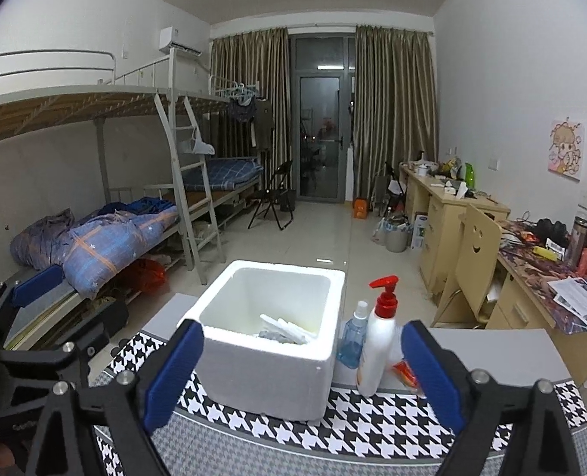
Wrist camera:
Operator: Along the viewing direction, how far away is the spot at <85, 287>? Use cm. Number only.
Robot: 97.3
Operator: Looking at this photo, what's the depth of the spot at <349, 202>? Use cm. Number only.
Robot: 389.7
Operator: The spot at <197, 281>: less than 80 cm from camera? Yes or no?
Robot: no
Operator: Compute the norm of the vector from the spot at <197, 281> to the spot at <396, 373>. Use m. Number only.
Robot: 1.884
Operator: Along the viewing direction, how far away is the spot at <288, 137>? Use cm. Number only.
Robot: 364.4
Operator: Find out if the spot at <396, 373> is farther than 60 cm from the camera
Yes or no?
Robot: no
